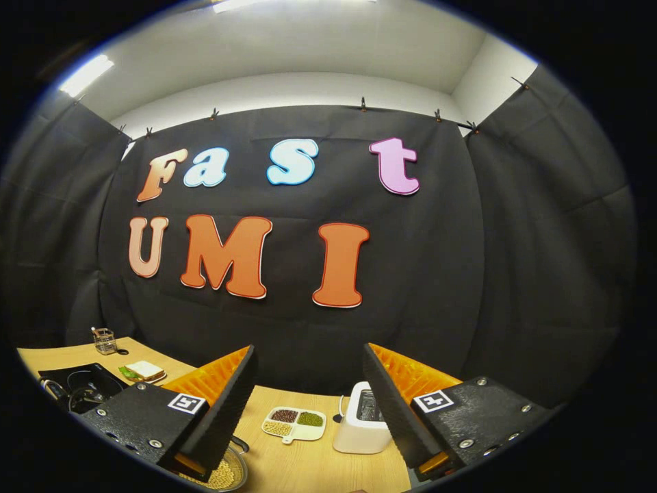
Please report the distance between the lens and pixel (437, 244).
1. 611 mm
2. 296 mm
1.
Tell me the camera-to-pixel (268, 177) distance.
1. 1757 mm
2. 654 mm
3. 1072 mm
2.
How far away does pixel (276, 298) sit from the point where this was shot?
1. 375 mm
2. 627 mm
2.
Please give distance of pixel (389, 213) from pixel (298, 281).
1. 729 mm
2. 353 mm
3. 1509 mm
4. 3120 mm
2.
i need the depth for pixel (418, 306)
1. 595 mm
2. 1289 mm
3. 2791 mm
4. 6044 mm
1.
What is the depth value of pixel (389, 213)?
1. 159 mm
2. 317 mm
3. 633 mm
3.
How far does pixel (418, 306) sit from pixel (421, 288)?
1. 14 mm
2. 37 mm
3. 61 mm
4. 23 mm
3.
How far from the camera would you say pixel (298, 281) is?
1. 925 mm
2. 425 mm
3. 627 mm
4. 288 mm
3.
